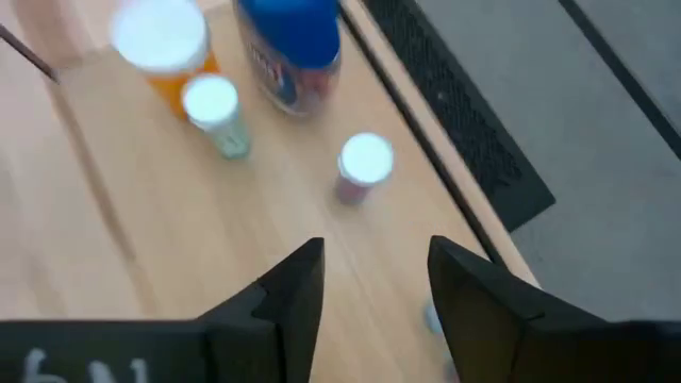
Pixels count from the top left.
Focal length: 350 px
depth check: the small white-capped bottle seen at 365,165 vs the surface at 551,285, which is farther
the surface at 551,285
